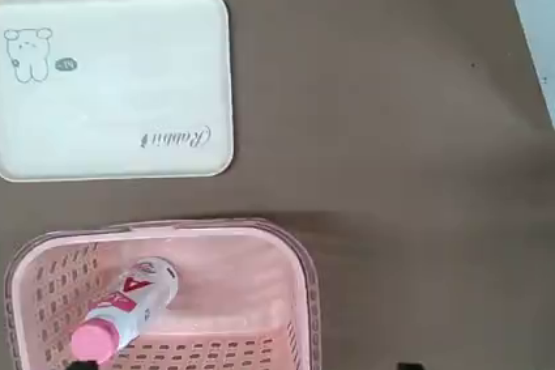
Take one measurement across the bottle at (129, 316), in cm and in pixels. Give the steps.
Physical size ≈ 5.1 cm
Opposite edges: (106, 295), (143, 330)
Size in pixels = sqrt((143 - 106)^2 + (330 - 295)^2) = 51 px
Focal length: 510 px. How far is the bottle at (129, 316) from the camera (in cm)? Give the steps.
Distance from the camera = focal length * physical size / size in pixels = 510 * 5.1 / 51 = 51.0 cm
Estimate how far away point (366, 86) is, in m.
0.609
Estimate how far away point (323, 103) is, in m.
0.613
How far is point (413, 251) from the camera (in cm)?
63.5
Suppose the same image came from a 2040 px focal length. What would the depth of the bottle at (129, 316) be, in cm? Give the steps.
Distance from the camera = focal length * physical size / size in pixels = 2040 * 5.1 / 51 = 204.0 cm
